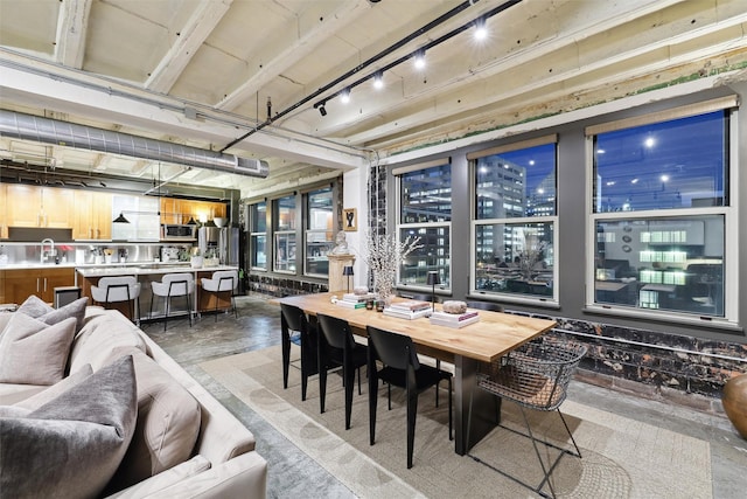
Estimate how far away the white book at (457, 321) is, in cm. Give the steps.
Edge pixels: (429, 319), (479, 318)
Actual span ≈ 37.4 cm
Span in the image = √((479 - 429)² + (319 - 318)²) = 50 px
Focal length ≈ 330 px
Depth = focal length × actual span / span in the image = 330 × 37.4 / 50 = 246.8 cm
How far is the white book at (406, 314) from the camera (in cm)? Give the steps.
Edge pixels: (383, 313), (429, 314)
Actual span ≈ 38.7 cm
Span in the image = √((429 - 383)² + (314 - 313)²) = 46 px
Depth = focal length × actual span / span in the image = 330 × 38.7 / 46 = 277.6 cm
